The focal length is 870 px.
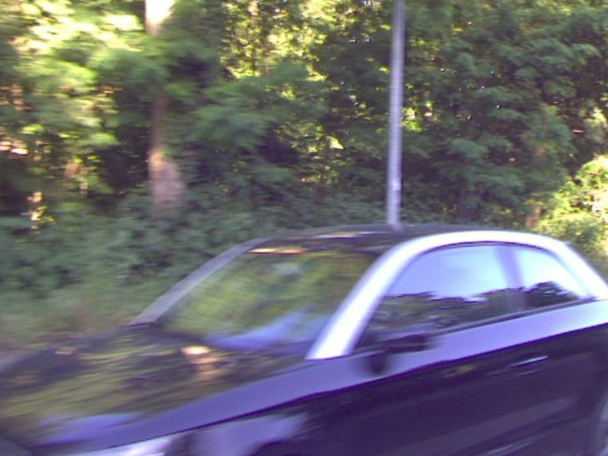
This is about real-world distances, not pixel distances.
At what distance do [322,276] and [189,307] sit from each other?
2.29ft

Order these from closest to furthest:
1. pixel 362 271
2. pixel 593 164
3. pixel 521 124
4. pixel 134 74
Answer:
pixel 362 271, pixel 134 74, pixel 521 124, pixel 593 164

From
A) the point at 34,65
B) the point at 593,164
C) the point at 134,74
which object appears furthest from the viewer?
the point at 593,164

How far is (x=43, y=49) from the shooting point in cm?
1080

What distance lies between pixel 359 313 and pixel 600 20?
11.4 metres

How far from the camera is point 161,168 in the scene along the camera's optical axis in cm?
1069

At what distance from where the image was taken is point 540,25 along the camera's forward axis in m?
14.9

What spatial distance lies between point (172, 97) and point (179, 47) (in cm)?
86

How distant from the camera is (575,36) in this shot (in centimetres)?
1566

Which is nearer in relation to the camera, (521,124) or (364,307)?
(364,307)

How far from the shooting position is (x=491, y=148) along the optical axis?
1717 centimetres

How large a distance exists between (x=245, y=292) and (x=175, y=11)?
7223 millimetres

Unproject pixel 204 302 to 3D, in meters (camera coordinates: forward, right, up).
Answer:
(4.07, -0.46, -0.34)

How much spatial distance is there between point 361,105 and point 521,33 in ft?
12.1

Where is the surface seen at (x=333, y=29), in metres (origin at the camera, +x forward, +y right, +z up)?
(17.22, 0.59, 3.82)

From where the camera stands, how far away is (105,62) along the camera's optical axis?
31.8ft

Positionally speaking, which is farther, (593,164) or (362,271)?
(593,164)

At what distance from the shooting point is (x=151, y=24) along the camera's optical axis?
10.7m

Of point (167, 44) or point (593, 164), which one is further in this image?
point (593, 164)

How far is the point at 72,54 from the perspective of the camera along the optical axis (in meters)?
10.9

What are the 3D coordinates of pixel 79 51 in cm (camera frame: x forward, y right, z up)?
(1060, -273, 207)

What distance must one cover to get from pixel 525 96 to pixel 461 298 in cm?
1277

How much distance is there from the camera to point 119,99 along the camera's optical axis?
11.1 meters
